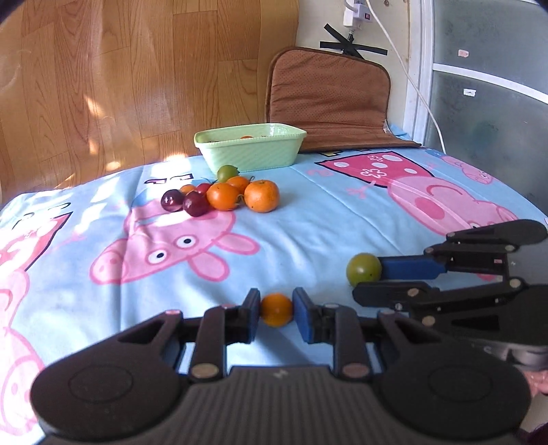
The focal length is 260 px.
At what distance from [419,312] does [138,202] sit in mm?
326

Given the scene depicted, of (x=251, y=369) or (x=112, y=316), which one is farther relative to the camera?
(x=112, y=316)

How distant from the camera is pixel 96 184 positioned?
37.5 centimetres

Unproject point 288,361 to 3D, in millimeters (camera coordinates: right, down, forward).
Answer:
(5, 73, 135)

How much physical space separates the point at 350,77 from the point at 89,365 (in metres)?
0.701

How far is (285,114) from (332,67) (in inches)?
6.91

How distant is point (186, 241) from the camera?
0.228m

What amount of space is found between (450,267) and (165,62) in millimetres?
551

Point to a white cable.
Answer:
(393, 46)

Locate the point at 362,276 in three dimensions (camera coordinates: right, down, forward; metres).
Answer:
(0.058, 0.029, 0.171)

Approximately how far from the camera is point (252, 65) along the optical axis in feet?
1.511

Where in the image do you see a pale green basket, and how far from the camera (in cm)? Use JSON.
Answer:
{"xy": [251, 150], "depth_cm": 35.2}

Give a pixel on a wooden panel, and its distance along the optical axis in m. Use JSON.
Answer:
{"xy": [136, 75], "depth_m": 0.372}

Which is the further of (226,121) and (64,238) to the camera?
(226,121)

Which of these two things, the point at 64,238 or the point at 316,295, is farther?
the point at 64,238

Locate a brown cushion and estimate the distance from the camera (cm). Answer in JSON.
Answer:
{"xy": [328, 99], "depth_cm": 55.9}

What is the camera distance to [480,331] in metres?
0.081

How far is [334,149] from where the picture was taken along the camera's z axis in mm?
474

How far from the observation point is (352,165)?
399mm

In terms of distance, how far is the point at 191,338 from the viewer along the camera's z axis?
9.0 cm

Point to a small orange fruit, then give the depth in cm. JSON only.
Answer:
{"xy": [275, 309], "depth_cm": 14.2}

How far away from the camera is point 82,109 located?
1.177 ft
